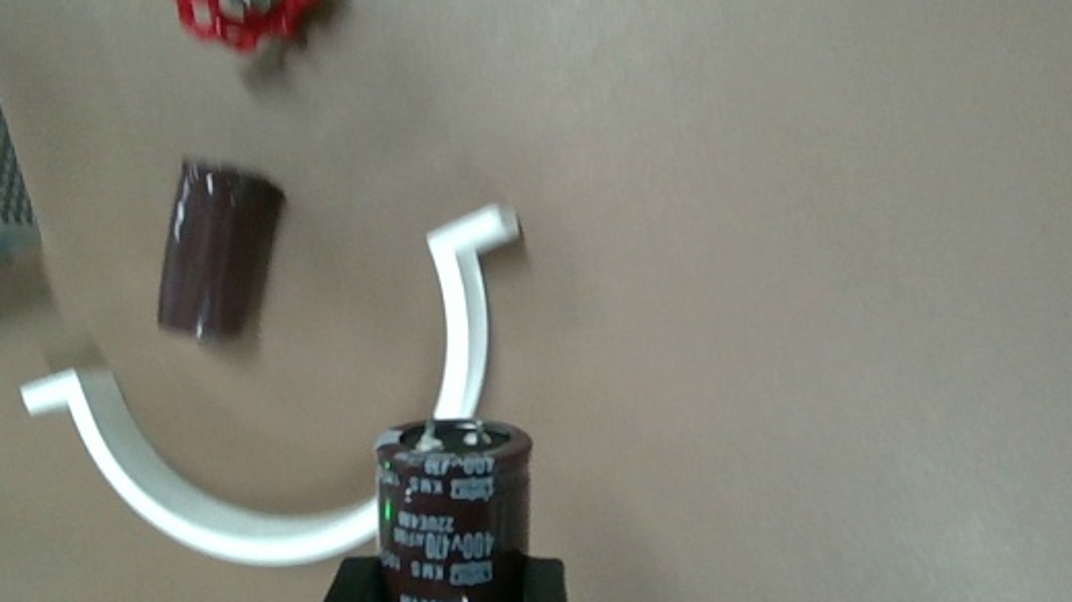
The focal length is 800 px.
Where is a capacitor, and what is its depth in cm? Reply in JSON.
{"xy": [450, 549], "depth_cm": 14.6}
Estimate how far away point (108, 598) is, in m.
0.330
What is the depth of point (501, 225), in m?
0.257
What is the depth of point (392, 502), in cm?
14.9
